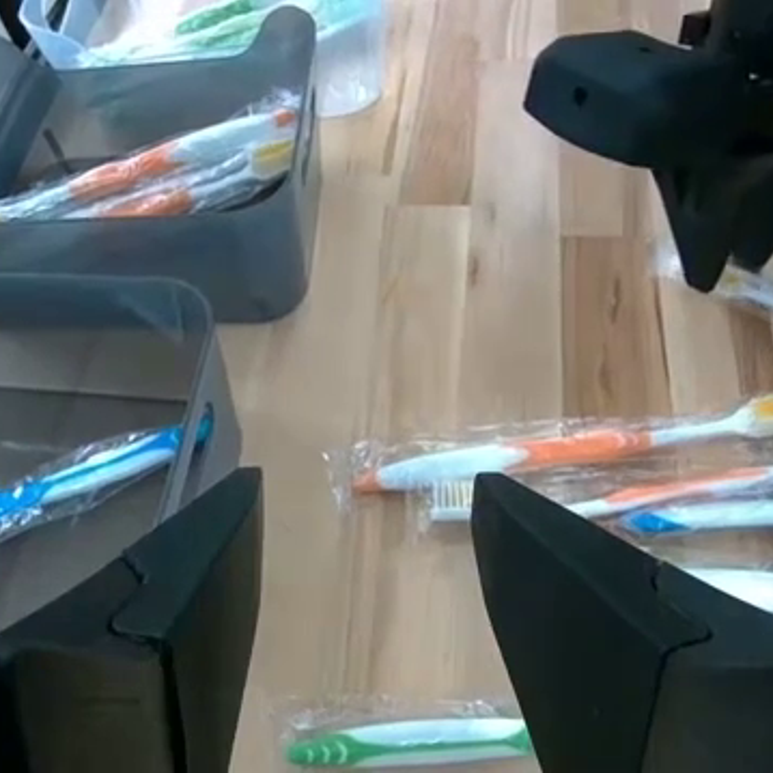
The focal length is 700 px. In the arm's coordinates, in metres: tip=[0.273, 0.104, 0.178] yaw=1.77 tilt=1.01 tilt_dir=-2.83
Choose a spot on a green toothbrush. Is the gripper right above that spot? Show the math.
Green toothbrush: pixel (420, 741)
Spot straight below the gripper: (434, 732)
Offset right in the image ≈ -0.005 m
Offset up in the image ≈ -0.002 m
Image right, in the arm's axes = (cos(yaw), sin(yaw)) = (cos(1.77), sin(1.77)) = (-0.198, 0.980)
Image up, in the arm's axes = (-sin(yaw), cos(yaw)) = (-0.980, -0.198)
Move = offset right × image right + offset up × image up = -0.005 × (-0.198, 0.980) + (-0.002) × (-0.980, -0.198) = (0.003, -0.005) m
Target = tip + move = (0.273, 0.104) + (0.003, -0.005) = (0.276, 0.099) m
Length of the move = √(0.003² + (-0.005)²) = 0.006 m
Lined up (within 0.02 m)? 0.006 < 0.02, so yes
